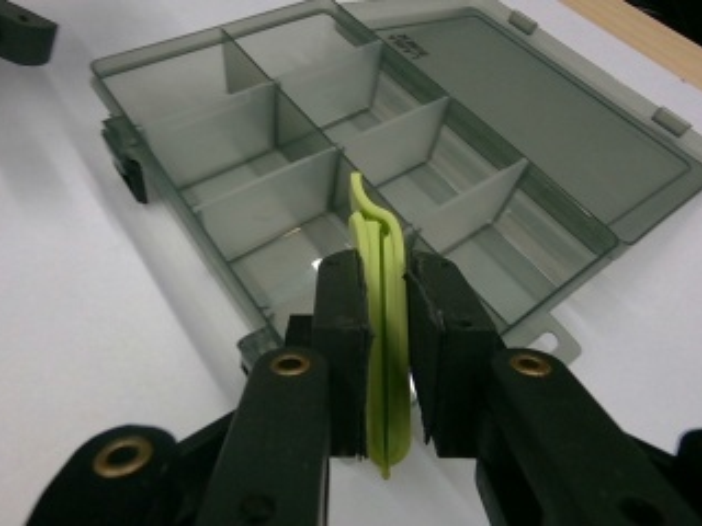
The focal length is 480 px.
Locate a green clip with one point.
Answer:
(382, 329)

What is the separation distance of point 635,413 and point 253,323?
154 mm

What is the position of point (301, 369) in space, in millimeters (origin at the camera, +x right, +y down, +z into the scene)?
(-7, 15, 68)

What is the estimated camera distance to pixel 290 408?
0.197ft

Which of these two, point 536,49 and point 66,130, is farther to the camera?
point 536,49

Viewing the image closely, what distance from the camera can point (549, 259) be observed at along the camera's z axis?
22.6 centimetres

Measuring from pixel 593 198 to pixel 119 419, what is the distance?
24.3 cm

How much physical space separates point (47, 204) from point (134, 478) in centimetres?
20.3

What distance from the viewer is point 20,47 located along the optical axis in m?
0.188

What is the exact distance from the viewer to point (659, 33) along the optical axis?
399 mm

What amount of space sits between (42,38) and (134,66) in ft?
0.124

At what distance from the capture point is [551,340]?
170mm

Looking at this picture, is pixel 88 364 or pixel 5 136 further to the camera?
pixel 5 136

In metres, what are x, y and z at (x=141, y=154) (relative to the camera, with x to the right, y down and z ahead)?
(-0.084, -0.043, 0.189)

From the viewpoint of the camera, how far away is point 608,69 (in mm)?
324

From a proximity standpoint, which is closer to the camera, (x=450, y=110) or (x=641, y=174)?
(x=450, y=110)

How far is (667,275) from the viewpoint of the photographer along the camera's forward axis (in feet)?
0.757

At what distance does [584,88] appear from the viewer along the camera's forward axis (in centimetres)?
30.4
